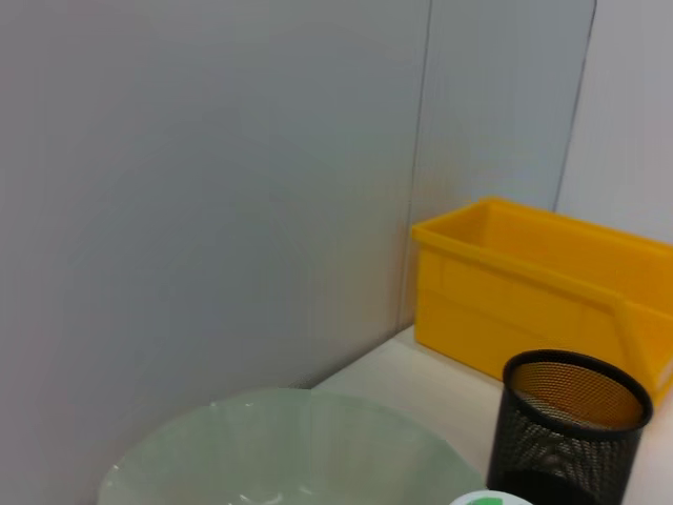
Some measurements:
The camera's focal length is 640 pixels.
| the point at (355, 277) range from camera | 55.5 centimeters |
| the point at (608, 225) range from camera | 88.0 centimeters |
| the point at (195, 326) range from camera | 42.3 centimeters |
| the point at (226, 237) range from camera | 42.0 centimeters |
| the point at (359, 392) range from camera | 53.7 centimeters |
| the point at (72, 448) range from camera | 37.6 centimeters |
